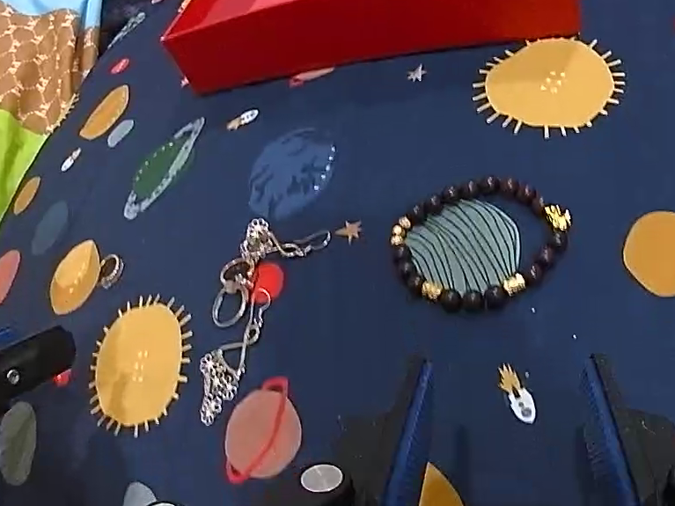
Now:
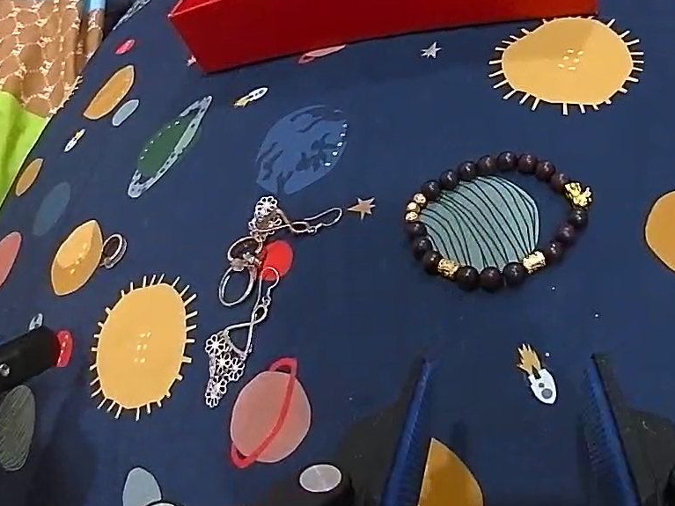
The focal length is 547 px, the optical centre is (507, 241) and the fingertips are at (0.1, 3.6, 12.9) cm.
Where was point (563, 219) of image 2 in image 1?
[543, 242]
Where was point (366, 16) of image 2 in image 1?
[354, 38]
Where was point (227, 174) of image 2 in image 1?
[220, 197]
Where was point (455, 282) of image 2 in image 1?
[439, 304]
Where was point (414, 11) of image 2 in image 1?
[400, 33]
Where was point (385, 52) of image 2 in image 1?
[373, 75]
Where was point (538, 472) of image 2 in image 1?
[525, 483]
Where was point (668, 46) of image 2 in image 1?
[650, 66]
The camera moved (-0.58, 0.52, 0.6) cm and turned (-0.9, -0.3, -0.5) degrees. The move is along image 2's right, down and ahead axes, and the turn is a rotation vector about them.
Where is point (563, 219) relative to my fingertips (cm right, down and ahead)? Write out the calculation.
Match in image 1: (543, 242)
Lens distortion: small
Without the rotation = (543, 242) rotated by (0.9, 0.3, 0.5) degrees = (546, 234)
Shift in x = 546 - 563 = -17 px
Pixels from centre = 546 - 507 = 39 px
Depth = (focal length · move right - pixels from centre · move ahead) / shift = (547 · (-0.58) - 39 · 0.6) / (-17) = (-317.26 - 23.4) / (-17) = -340.66 / (-17) = 20.0 cm
Right of the camera = (x - centre x) · depth / focal length = (563 - 507) · 20.0 / 547 = 2.0 cm
Down from the camera = (y - centre y) · depth / focal length = (219 - 241) · 20.0 / 547 = -0.8 cm
From the fingertips = (right, down, depth) - fingertips = (2.0, -0.8, 20.0) - (0.1, 3.6, 12.9) = (1.9, -4.4, 7.1) cm
Would closing now pinch that exact spot? no
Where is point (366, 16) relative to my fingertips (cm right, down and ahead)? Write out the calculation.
Match in image 1: (354, 38)
Lens distortion: too large to triangulate
Depth ≈ 26.3 cm
Right of the camera ≈ -7.4 cm
Down from the camera ≈ -11.8 cm
From the fingertips = (right, down, depth) - fingertips = (-7.4, -11.8, 26.3) - (0.1, 3.6, 12.9) = (-7.5, -15.4, 13.4) cm
Would closing now pinch that exact spot? no
